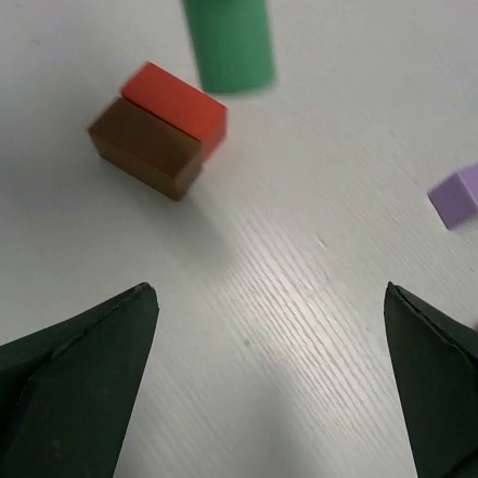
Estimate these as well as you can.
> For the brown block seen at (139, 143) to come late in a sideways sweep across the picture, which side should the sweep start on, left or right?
right
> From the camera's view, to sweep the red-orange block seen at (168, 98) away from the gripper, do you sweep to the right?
no
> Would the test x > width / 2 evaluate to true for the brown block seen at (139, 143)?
no
